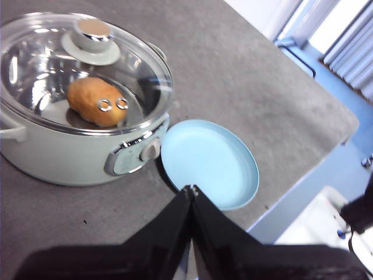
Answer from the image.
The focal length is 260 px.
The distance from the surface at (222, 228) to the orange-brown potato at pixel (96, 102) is 33.0 centimeters.
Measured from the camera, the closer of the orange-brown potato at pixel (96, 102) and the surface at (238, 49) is the orange-brown potato at pixel (96, 102).
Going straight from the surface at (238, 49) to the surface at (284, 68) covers 17.8 centimeters.
